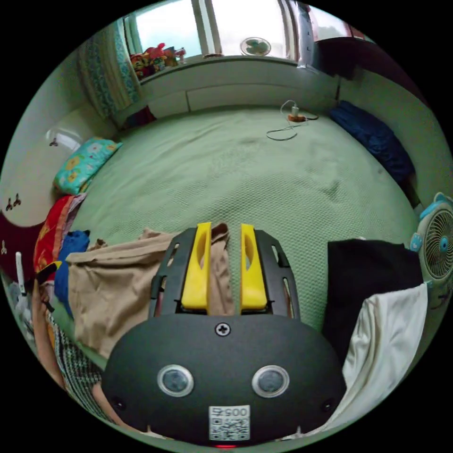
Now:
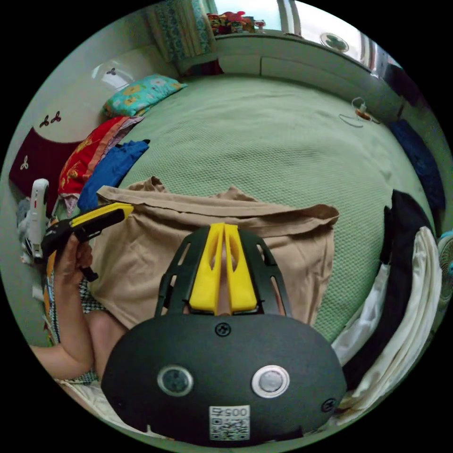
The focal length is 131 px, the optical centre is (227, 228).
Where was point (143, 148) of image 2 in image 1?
[85, 242]
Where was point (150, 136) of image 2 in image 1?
[91, 221]
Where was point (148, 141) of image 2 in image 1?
[89, 232]
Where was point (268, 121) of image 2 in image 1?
[177, 188]
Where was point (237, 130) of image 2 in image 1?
[148, 214]
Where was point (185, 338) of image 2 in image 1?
on the gripper
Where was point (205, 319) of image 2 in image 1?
on the gripper
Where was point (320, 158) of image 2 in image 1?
[231, 222]
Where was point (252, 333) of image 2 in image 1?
on the gripper
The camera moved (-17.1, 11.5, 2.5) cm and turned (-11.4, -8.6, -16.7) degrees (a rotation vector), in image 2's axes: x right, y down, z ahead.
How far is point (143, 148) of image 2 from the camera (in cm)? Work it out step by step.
In image 1: (85, 242)
Lens distortion: too large to triangulate
Depth by eye ~ 34.7 cm
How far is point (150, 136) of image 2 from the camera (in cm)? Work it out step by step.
In image 1: (91, 221)
Lens distortion: too large to triangulate
Depth by eye ~ 39.9 cm
